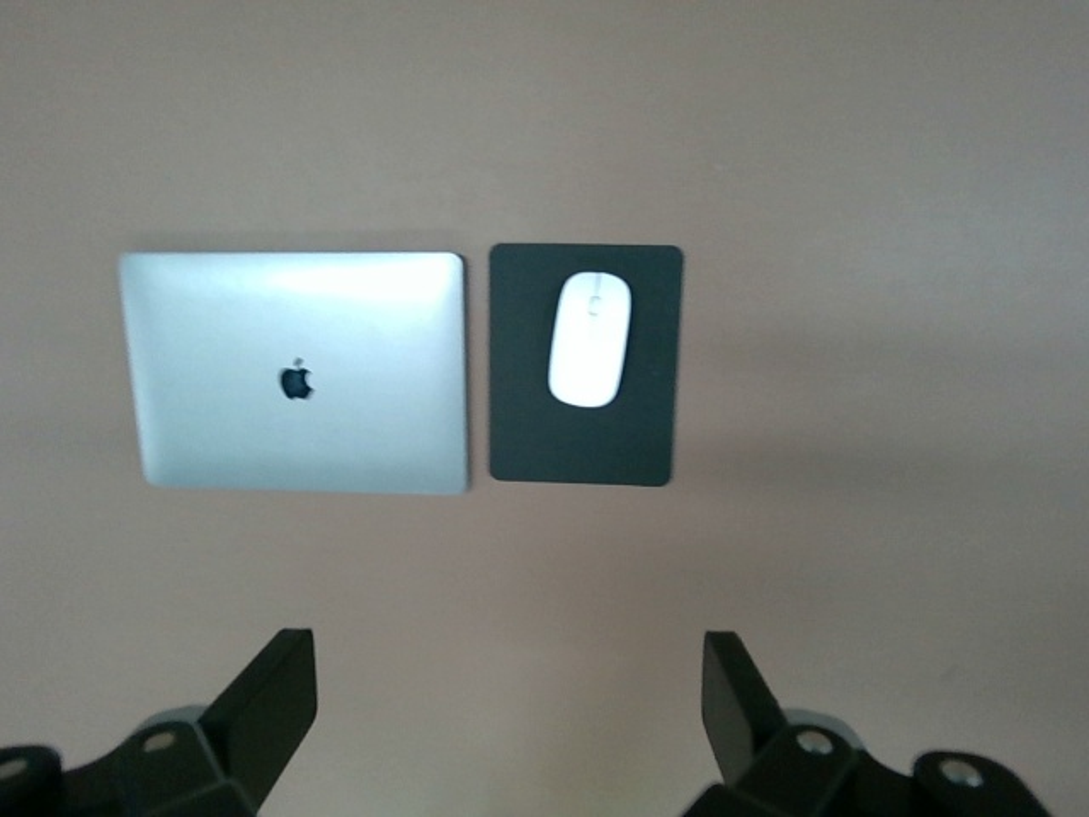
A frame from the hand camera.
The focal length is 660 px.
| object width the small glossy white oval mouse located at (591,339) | 6cm |
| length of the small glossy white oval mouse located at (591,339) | 11cm |
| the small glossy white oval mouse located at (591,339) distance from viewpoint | 55cm |
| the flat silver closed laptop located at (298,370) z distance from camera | 58cm |
